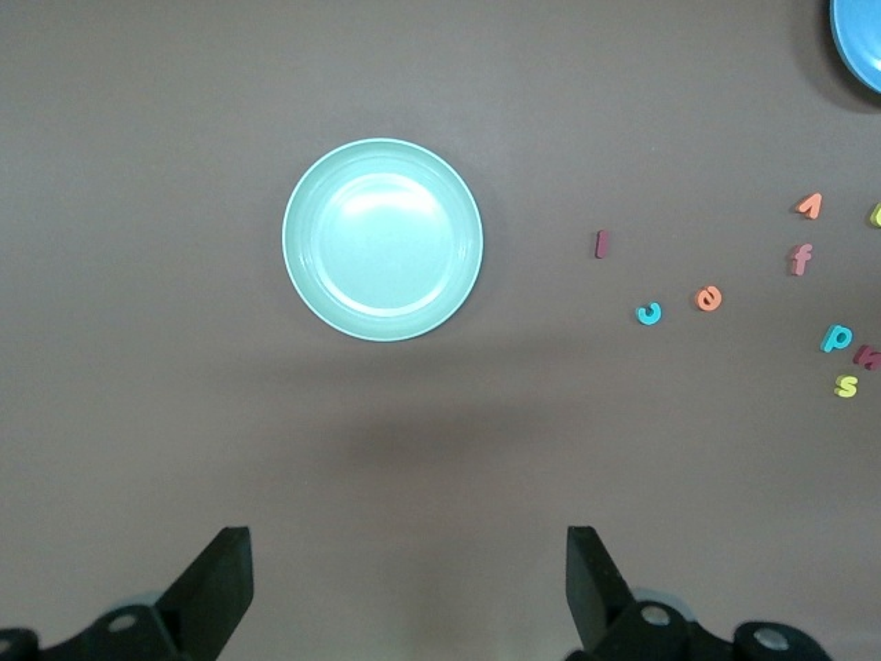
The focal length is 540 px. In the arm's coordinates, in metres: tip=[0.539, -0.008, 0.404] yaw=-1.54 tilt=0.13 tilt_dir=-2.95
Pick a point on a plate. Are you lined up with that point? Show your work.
Plate: pixel (380, 227)
Going straight down, the gripper lands at: (426, 315)
Error right in the picture ≈ -0.045 m
Error up in the picture ≈ 0.089 m
Picture right, in the arm's axes = (cos(yaw), sin(yaw)) = (cos(-1.54), sin(-1.54)) = (0.031, -1.000)
Picture up, in the arm's axes = (-sin(yaw), cos(yaw)) = (1.000, 0.031)
Move = error right * picture right + error up * picture up = -0.045 * (0.031, -1.000) + 0.089 * (1.000, 0.031) = (0.088, 0.048) m
Target = tip + move = (0.539, -0.008) + (0.088, 0.048) = (0.627, 0.040) m
Distance to move = sqrt(0.088^2 + 0.048^2) = 0.100 m
Lined up (within 0.02 m)? 0.100 >= 0.02, so no
